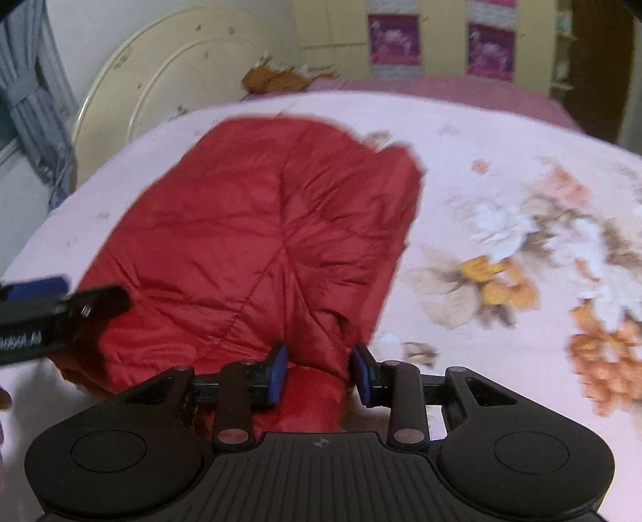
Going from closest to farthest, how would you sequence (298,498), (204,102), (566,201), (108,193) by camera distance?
1. (298,498)
2. (566,201)
3. (108,193)
4. (204,102)

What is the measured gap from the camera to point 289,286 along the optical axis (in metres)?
0.146

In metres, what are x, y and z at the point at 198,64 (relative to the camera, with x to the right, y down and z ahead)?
(-0.572, -1.000, 1.050)

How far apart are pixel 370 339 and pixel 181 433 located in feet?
0.444

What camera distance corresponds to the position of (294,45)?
72.18 inches

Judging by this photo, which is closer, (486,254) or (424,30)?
(486,254)

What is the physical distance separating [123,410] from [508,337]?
207 mm

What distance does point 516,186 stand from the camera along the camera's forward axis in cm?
28.0

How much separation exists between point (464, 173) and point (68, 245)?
20.74 inches

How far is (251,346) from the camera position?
0.137 metres

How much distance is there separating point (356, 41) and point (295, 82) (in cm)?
88.6

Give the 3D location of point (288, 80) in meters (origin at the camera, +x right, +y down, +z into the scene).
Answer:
(-0.188, -1.147, 1.463)

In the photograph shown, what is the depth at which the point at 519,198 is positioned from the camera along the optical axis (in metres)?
0.266

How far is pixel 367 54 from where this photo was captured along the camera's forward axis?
1.852 m

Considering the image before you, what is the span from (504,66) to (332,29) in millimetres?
1372

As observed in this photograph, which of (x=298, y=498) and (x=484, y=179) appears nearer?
(x=298, y=498)

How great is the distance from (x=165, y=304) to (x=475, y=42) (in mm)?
2549

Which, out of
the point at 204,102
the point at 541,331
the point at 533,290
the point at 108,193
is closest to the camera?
the point at 541,331

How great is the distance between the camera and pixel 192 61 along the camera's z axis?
1008mm

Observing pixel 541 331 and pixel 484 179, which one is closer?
pixel 541 331

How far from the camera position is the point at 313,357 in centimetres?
12.9

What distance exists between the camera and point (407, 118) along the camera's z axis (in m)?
0.417

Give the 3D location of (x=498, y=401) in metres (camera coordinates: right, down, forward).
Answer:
(0.050, 0.035, 0.068)
